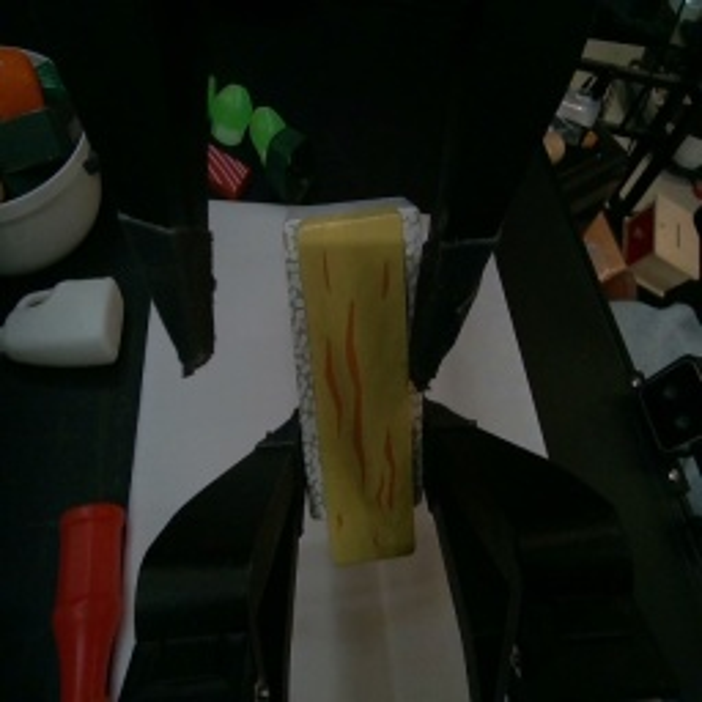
<question>What distance separates the point at (346,593) from the camera?
(A) 42.1 centimeters
(B) 22.1 centimeters</question>
<answer>B</answer>
<question>Distance from camera: which is greater, the point at (67,341) or the point at (486,654)?
(A) the point at (67,341)
(B) the point at (486,654)</question>
<answer>A</answer>
<question>farther from camera: the point at (637,26) than the point at (86,585)?
(A) No
(B) Yes</question>
<answer>B</answer>
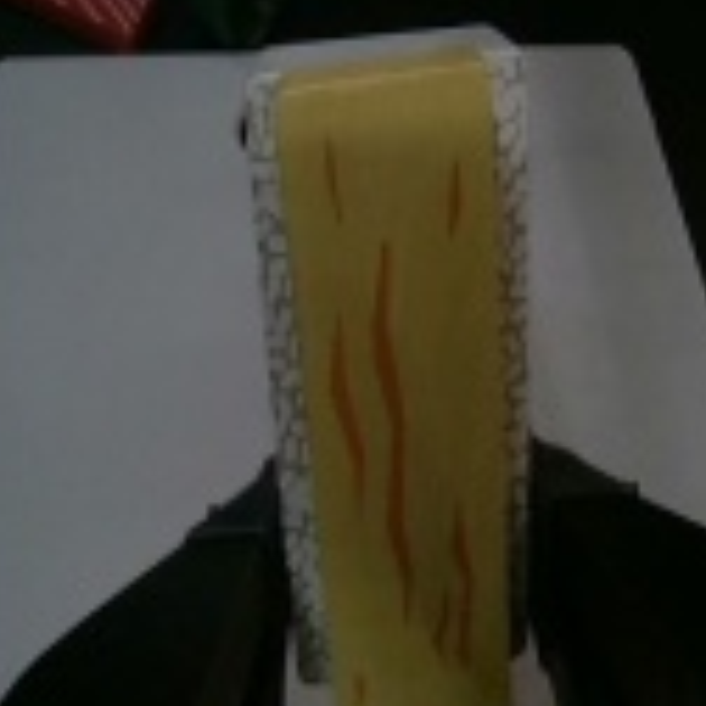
<question>What distance separates the point at (64,333) from the camera?
(A) 17.0 centimeters
(B) 27.3 centimeters
(C) 10.6 centimeters
(D) 43.9 centimeters</question>
<answer>B</answer>
<question>Distance from camera: which is greater, the point at (142,389) or the point at (126,8)?
(A) the point at (126,8)
(B) the point at (142,389)</question>
<answer>A</answer>
